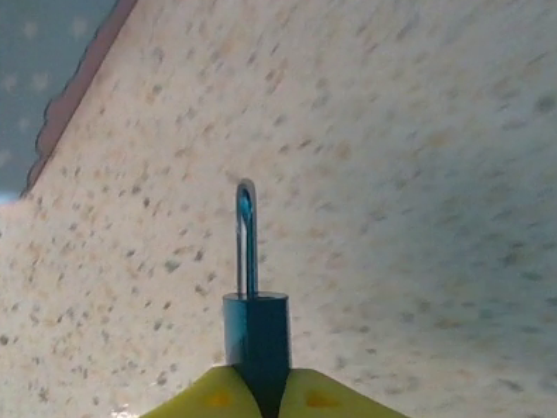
Prompt: From this vantage point, how far off is the point at <137, 306>?
a) 24.8 cm b) 11.7 cm c) 17.0 cm
Response: c)

Prompt: Camera distance of the point at <274, 286>?
a) 15.6 cm b) 7.5 cm c) 3.6 cm
Response: a)

Prompt: What's the range from the camera to the point at <95, 344>?
a) 10.6 cm b) 17.5 cm
Response: b)

Prompt: Relative to the camera, is the point at <529, 314> farther off than the point at <230, 232>?
a) Yes b) No
Response: b)

Prompt: depth from camera for the point at <250, 147>
a) 9.7 cm b) 15.9 cm
Response: b)

Prompt: Depth estimate for the point at <485, 147>, please.
a) 27.7 cm b) 13.8 cm c) 55.6 cm d) 6.9 cm
Response: b)

Prompt: How far apart, point to point, are the point at <274, 286> and the point at <230, 232>?
a) 2.0 cm b) 14.0 cm c) 7.3 cm d) 3.8 cm
Response: a)

